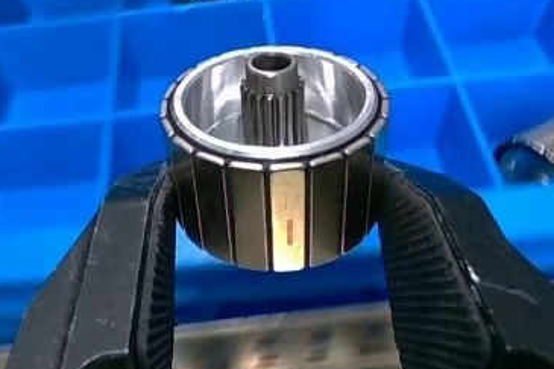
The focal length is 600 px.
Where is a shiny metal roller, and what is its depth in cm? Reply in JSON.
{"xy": [277, 128], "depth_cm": 9.6}
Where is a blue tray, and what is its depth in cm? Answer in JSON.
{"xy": [40, 49], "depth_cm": 21.8}
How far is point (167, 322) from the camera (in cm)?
7.4
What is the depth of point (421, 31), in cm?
20.6
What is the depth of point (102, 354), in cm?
5.9
